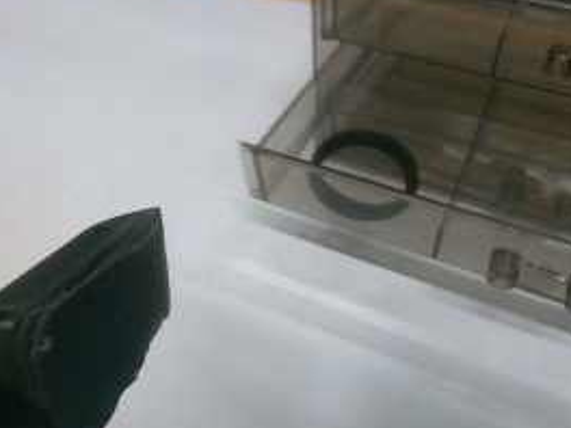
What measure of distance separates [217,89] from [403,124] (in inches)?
5.13

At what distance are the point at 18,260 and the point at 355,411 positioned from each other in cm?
16.5

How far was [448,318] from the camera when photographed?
19.1cm

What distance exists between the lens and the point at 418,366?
7.04 inches

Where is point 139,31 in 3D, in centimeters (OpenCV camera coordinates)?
(-11.5, -14.6, 38.7)

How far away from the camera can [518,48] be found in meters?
0.171

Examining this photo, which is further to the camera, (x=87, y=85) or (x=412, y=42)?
(x=87, y=85)

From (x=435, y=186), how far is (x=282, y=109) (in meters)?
0.115

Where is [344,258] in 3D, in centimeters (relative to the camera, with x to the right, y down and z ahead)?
(2.8, 2.0, 21.7)

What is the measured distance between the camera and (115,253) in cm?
7.6

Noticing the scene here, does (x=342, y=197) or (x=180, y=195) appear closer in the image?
(x=342, y=197)

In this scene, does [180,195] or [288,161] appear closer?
[288,161]

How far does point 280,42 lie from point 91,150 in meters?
0.166

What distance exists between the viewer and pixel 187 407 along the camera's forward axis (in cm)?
17.7

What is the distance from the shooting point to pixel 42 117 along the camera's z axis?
1.012 feet

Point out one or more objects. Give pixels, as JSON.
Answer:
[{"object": "black ring", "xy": [362, 174]}]

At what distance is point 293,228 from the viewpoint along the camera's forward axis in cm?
23.2

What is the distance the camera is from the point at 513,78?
7.08 inches
